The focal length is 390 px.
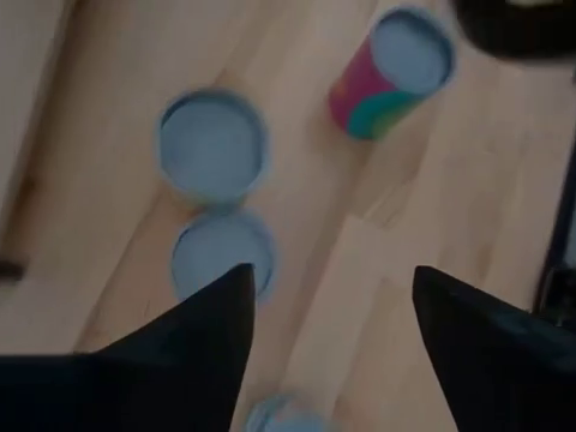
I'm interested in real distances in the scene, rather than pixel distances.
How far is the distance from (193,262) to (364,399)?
172 millimetres

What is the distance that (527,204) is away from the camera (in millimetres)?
360

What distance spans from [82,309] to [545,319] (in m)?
0.368

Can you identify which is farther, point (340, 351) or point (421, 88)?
point (340, 351)

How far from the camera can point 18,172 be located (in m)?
0.233

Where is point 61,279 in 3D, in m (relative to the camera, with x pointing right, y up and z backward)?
(-0.150, -0.042, -0.262)

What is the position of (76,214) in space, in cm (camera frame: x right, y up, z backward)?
(-14.4, 0.1, -27.1)

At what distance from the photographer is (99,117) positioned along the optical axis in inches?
11.24

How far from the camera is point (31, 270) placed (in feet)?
0.851

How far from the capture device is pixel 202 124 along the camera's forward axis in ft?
0.718

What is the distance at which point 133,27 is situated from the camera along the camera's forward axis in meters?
0.303

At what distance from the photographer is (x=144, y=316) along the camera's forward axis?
27.0 centimetres

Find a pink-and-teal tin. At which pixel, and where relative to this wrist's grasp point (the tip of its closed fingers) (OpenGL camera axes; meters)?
[388,75], offset (0.052, 0.114, -0.148)

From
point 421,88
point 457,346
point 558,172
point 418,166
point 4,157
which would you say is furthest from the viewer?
point 558,172

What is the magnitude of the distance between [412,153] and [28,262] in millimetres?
304

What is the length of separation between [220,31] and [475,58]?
0.248 metres

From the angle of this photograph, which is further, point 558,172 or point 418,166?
point 558,172

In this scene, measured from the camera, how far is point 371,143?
332mm
